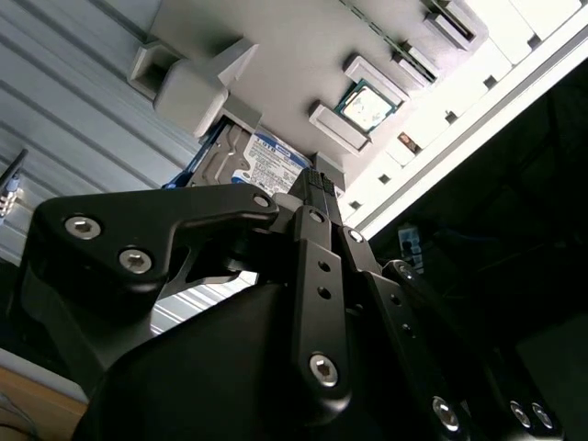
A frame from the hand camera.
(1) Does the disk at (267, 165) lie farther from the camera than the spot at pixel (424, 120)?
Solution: No
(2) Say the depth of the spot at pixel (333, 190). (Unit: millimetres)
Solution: 160 mm
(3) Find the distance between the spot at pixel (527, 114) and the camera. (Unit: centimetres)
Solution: 108.6 cm
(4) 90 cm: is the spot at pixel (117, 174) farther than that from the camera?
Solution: No
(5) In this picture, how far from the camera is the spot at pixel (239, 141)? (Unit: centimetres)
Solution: 27.1 cm
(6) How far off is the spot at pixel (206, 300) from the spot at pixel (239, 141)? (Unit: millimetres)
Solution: 260 mm
